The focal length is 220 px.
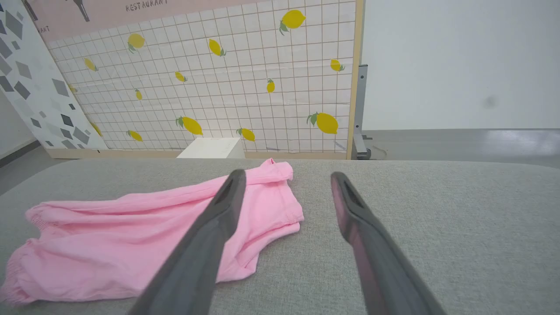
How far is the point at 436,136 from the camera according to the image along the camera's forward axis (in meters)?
0.948

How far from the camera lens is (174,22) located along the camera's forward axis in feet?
2.382

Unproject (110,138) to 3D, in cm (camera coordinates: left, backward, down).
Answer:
(88.6, -110.8, -9.8)

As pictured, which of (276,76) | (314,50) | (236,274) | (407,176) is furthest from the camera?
(276,76)

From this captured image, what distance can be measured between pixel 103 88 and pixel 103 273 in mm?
1048

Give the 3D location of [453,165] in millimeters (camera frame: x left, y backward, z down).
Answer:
(-264, -323, 12)

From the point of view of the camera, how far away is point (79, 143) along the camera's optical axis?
1176 mm

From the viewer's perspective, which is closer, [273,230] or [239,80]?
[273,230]

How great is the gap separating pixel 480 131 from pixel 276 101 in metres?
0.887

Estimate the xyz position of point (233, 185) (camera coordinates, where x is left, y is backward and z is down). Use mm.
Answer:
(20, -93, 12)

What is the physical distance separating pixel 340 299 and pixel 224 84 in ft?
2.618

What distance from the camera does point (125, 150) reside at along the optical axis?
3.710 ft

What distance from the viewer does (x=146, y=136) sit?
1051 millimetres

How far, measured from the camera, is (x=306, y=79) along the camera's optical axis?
2.460 feet

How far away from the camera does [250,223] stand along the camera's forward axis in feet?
0.765

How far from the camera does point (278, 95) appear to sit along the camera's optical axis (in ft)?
2.634

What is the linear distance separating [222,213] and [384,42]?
3.074 ft

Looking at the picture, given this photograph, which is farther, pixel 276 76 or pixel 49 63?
pixel 49 63

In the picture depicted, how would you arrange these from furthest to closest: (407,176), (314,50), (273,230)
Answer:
(314,50)
(407,176)
(273,230)

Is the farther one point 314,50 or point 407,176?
point 314,50

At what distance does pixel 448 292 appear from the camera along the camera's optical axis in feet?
0.566

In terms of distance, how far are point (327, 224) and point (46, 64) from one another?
1374 millimetres

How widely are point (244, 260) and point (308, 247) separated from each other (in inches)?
2.57
